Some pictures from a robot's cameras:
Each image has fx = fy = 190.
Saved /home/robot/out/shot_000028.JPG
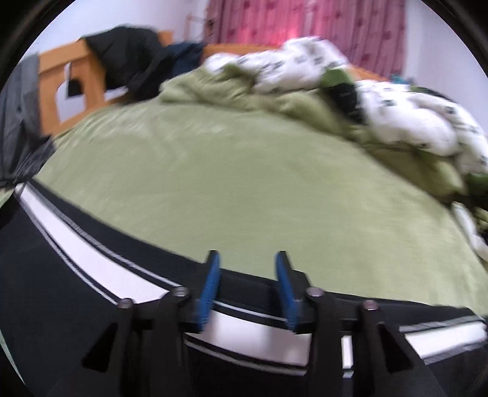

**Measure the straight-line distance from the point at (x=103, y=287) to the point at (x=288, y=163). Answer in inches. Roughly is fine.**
13 inches

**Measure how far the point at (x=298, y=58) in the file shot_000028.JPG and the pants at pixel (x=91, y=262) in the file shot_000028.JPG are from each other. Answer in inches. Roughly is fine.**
26 inches

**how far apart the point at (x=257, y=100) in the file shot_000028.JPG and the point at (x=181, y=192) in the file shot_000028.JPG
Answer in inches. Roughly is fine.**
18 inches

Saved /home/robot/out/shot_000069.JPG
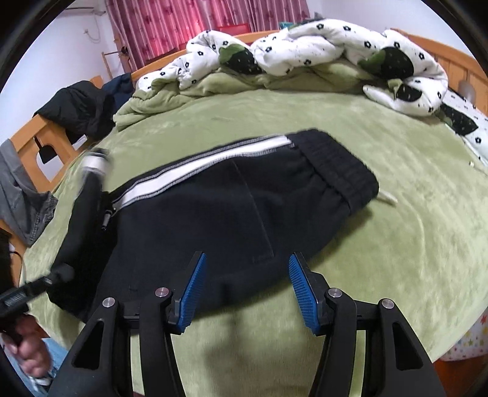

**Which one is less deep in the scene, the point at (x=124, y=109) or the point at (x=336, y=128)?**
the point at (x=336, y=128)

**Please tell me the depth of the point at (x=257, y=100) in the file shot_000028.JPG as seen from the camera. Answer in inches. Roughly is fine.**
21 inches

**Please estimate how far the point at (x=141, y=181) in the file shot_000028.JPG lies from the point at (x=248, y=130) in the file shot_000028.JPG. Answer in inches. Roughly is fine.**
11 inches

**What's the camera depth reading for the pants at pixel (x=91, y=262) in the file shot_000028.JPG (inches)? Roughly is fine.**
5 inches

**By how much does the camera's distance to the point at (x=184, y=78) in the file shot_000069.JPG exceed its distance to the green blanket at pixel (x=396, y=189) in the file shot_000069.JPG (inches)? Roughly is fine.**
15 inches

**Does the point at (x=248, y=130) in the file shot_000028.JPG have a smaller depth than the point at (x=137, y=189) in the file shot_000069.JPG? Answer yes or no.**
no

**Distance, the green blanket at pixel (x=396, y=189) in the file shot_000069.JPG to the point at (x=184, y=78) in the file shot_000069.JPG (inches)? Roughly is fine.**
31 inches

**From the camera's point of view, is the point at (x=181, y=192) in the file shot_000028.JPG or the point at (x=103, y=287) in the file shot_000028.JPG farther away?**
the point at (x=181, y=192) in the file shot_000028.JPG

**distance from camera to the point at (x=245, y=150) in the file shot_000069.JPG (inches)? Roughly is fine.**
10 inches

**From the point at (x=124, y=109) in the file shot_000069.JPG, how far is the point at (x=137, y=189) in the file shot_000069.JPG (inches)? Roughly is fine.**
29 inches

